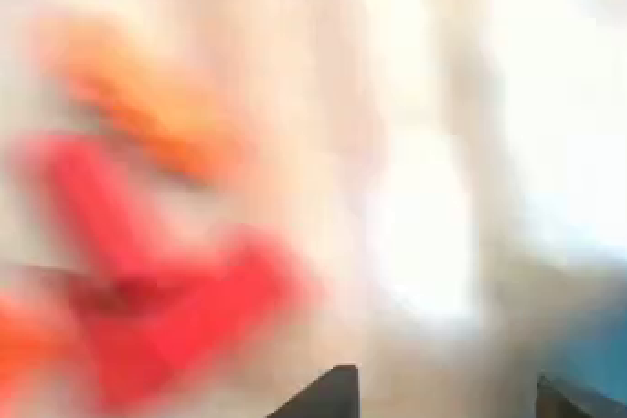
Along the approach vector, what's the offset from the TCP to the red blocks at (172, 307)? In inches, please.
3.5 in
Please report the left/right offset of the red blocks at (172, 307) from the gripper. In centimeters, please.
left by 8.6 cm
